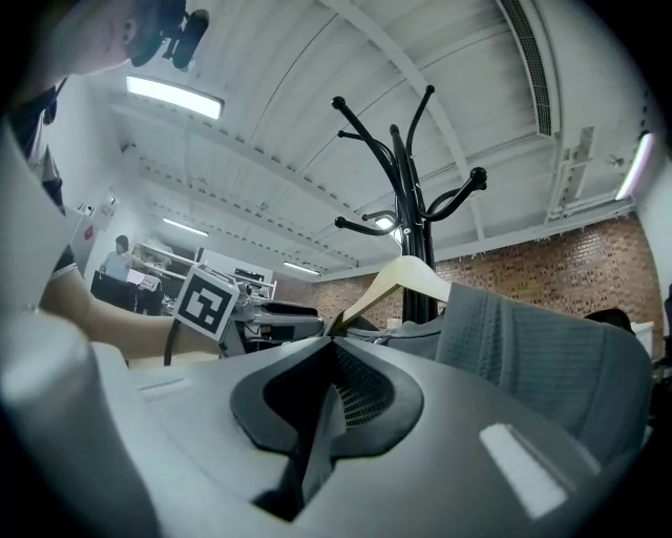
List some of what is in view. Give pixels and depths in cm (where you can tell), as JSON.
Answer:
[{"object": "hanger", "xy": [399, 283]}, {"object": "rack", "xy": [404, 180], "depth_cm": 27.4}]

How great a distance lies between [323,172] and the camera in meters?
1.855

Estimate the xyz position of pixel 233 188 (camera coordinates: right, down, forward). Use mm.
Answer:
(-1655, -1235, 2191)

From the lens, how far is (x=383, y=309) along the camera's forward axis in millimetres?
3460

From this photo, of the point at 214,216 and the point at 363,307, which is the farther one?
the point at 214,216

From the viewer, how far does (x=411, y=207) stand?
9.60 inches

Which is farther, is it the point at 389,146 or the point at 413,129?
the point at 389,146

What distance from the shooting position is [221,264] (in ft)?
14.425

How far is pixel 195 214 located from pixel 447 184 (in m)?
4.926

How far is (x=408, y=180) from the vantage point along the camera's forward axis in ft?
0.889

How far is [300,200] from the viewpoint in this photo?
239.4cm

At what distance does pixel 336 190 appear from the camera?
6.994 ft

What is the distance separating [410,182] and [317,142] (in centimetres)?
168.5

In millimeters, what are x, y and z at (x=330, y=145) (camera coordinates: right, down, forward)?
(-50, -1282, 1480)

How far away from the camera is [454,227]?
2.442 m

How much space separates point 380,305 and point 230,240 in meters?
4.278

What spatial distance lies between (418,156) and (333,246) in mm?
2756
